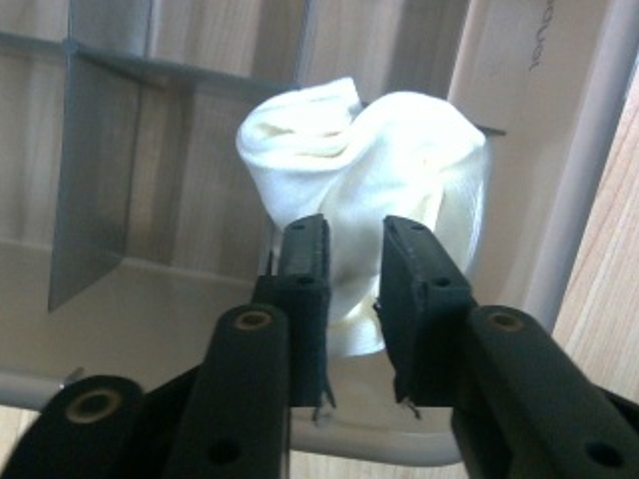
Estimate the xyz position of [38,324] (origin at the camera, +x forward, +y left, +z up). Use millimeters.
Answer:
(118, 77, -23)

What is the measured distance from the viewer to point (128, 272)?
0.17m

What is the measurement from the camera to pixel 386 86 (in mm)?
161

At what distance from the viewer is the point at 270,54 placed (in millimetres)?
159

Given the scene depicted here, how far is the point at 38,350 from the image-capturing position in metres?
0.10

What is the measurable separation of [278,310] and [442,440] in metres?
0.04

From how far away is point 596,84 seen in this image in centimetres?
8.8

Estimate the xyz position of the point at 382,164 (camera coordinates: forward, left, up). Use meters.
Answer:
(0.099, -0.014, 0.017)

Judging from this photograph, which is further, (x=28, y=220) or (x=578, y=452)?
(x=28, y=220)

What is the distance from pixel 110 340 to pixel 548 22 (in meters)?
0.14

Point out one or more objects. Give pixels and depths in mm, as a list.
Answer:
- white cloth (370,168): 99 mm

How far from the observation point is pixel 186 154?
0.542ft

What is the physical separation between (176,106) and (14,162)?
0.07 metres

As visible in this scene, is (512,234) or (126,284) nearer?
(512,234)

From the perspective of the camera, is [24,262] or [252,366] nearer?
[252,366]

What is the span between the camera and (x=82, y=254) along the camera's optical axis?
0.14m

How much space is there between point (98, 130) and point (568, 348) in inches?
7.83

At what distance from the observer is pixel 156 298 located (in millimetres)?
149
